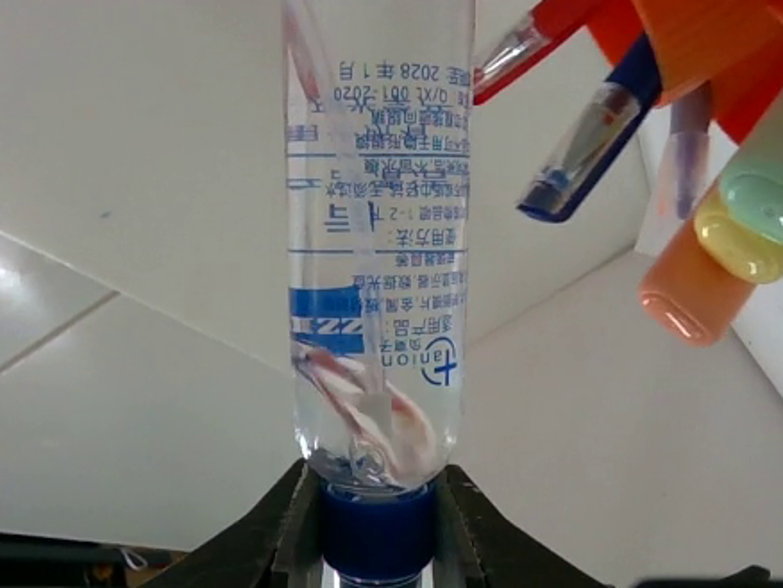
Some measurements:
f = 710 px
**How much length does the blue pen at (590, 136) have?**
Somewhere around 4.5 centimeters.

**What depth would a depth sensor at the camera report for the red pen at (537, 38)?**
The red pen at (537, 38) sits about 19.7 centimeters away.

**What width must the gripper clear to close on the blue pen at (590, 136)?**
1.2 centimeters, roughly.

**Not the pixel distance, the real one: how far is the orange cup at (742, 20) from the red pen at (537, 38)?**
Looks like 6.1 centimeters.

